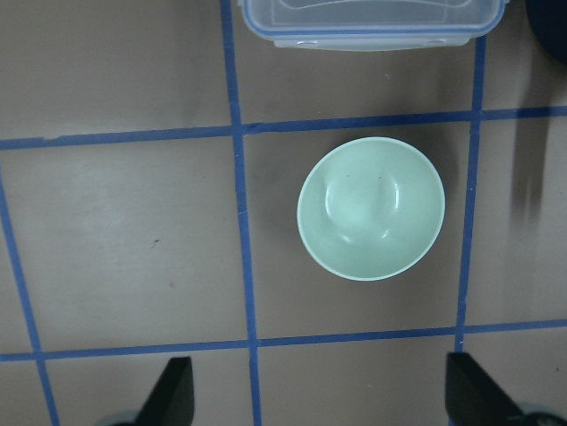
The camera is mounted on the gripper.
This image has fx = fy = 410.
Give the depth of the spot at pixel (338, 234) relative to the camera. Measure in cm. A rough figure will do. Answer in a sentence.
Seen from the camera, the spot at pixel (338, 234) lies at a depth of 43 cm.
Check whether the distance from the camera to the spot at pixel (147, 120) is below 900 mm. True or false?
true
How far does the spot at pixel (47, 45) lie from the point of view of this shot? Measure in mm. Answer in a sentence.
Along the camera's viewing axis, the spot at pixel (47, 45) is 389 mm out.
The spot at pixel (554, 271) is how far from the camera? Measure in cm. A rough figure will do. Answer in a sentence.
The spot at pixel (554, 271) has a depth from the camera of 46 cm.
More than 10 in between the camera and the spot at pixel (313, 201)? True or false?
true
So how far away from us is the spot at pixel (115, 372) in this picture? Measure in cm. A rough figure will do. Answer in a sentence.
From the lens, the spot at pixel (115, 372) is about 49 cm away.
